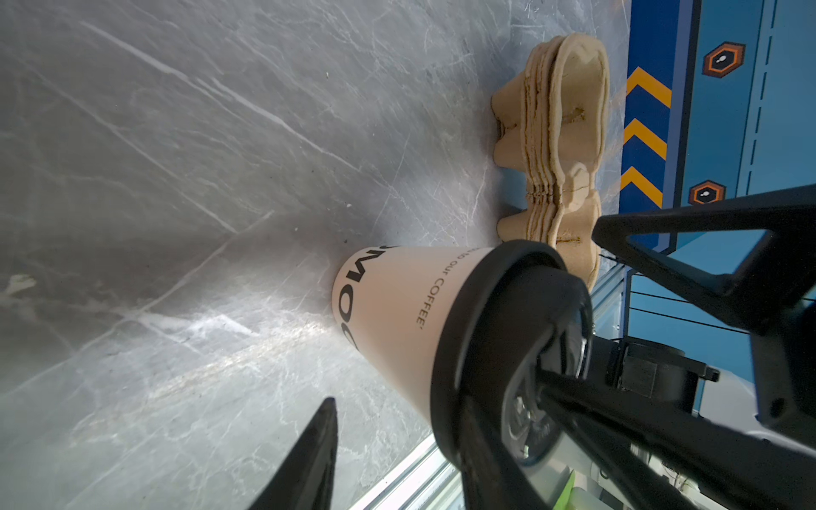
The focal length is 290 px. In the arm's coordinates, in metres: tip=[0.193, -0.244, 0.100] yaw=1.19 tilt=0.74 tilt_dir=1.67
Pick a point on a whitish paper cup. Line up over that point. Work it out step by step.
Whitish paper cup: pixel (398, 318)
Where the gripper would land: (298, 322)
Offset right in the picture ≈ 0.017 m
Offset up in the picture ≈ 0.021 m
Picture right, in the arm's axes = (cos(yaw), sin(yaw)) = (cos(1.19), sin(1.19)) = (0.372, 0.928)
Picture up, in the arm's axes = (-sin(yaw), cos(yaw)) = (-0.928, 0.372)
Move = offset right · picture right + offset up · picture up = 0.017 · (0.372, 0.928) + 0.021 · (-0.928, 0.372) = (-0.013, 0.024) m
Target = tip + move = (0.193, -0.244) + (-0.013, 0.024) = (0.180, -0.220) m
Length of the move = √((-0.013)² + 0.024²) = 0.027 m
Lined up before the move (within 0.02 m)? 0.027 ≥ 0.02, so no
